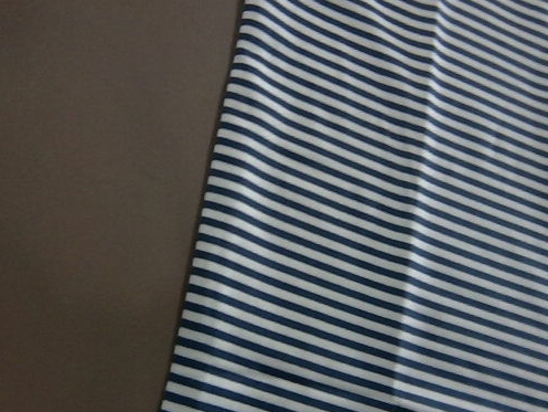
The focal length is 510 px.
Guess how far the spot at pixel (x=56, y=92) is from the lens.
Approximately 18.2 centimetres.

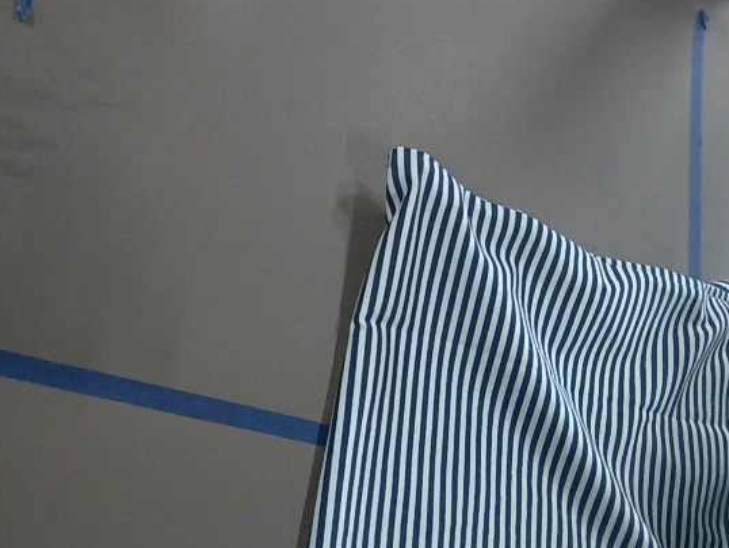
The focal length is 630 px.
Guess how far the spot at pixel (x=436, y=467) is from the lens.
Approximately 29.5 centimetres.

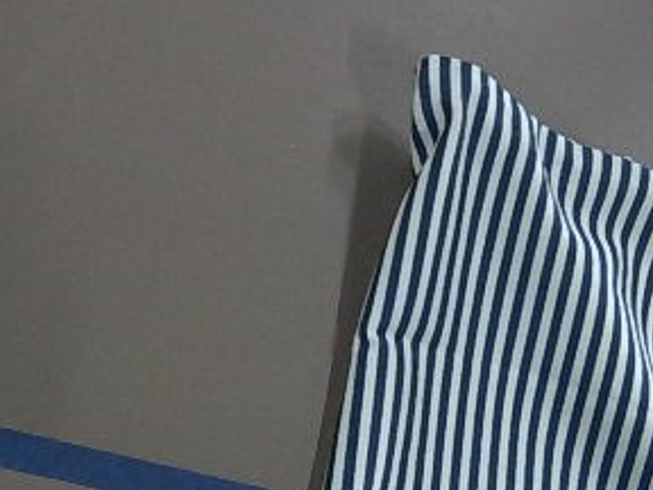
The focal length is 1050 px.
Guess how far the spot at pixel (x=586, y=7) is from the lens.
Approximately 37.4 centimetres.

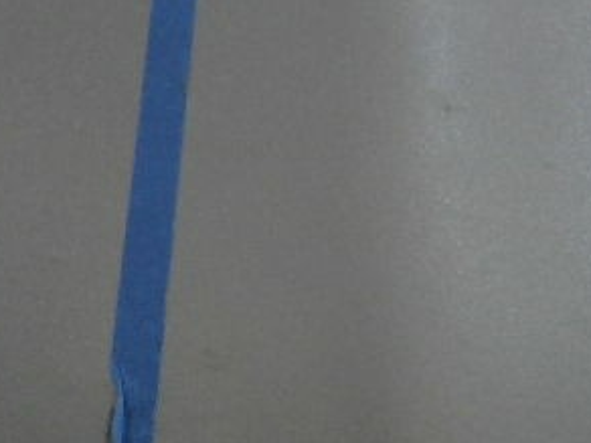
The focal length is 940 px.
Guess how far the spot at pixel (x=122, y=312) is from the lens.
Approximately 19.2 centimetres.

